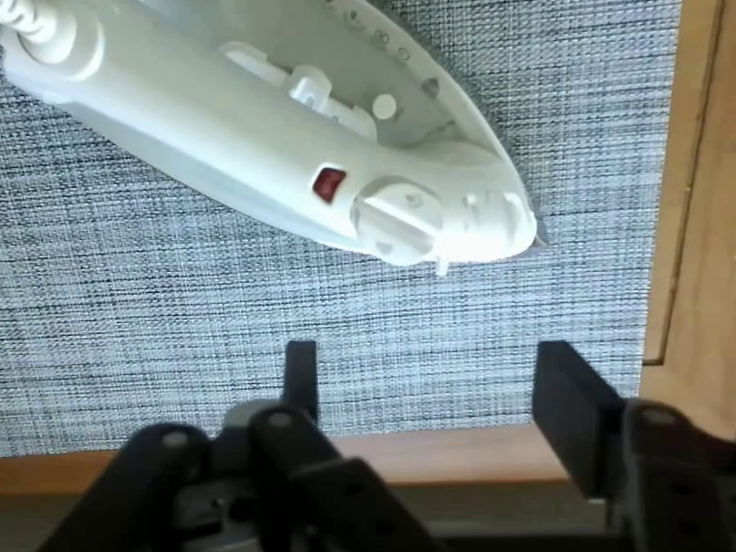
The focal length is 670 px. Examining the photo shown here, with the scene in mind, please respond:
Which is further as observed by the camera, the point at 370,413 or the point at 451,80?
the point at 370,413

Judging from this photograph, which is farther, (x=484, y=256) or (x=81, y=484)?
(x=81, y=484)

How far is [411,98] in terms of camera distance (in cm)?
28.0

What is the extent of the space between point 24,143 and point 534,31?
246 millimetres

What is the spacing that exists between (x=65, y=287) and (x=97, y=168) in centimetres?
7.1

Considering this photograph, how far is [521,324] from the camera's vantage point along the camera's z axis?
0.370m

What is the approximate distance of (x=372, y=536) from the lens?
0.085 metres

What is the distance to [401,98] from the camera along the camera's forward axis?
280mm

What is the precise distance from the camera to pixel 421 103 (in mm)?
280

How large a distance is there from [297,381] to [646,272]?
0.270 m

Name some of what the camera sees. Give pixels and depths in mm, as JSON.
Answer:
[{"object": "iron", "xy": [231, 119], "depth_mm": 200}]

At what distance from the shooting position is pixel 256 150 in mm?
203

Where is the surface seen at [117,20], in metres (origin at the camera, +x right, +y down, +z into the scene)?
(-0.072, -0.074, 0.190)

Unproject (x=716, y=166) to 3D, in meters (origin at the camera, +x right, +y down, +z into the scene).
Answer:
(0.165, -0.052, 0.338)

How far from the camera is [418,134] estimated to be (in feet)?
0.928

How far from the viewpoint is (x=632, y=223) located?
0.349m

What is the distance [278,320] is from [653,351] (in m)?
0.205

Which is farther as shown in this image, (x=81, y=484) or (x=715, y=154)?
(x=81, y=484)
